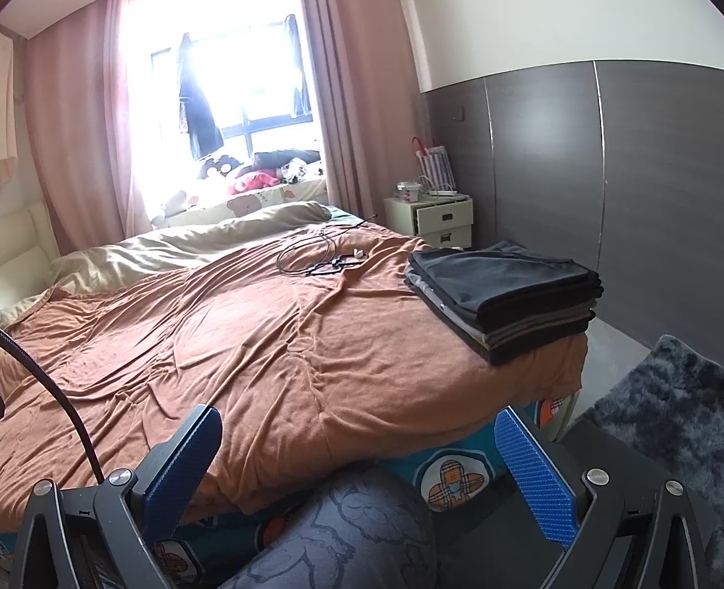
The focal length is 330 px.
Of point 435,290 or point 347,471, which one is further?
point 435,290

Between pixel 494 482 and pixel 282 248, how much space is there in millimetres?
1005

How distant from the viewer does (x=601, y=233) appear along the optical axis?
4.324 feet

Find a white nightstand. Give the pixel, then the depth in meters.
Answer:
[439,220], 2.141 meters

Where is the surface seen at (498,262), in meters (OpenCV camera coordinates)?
(0.259, -0.064, 0.584)

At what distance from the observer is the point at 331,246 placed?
111.1 cm

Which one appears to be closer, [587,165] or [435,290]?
[435,290]

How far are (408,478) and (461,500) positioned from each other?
5.43 inches

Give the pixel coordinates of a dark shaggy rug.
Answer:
(702, 434)

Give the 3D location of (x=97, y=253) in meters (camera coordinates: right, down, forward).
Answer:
(-1.299, -0.227, 1.216)

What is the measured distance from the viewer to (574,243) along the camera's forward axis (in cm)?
149.7

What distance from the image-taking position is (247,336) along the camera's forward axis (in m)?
0.659

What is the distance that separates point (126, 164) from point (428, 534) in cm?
223.3

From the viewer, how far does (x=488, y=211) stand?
2.025 metres

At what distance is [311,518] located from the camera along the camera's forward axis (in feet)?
1.082

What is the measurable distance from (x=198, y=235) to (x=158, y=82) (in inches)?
48.86

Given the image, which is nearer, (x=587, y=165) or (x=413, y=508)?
(x=413, y=508)

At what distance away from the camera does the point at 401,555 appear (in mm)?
290

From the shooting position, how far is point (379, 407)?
43.6cm
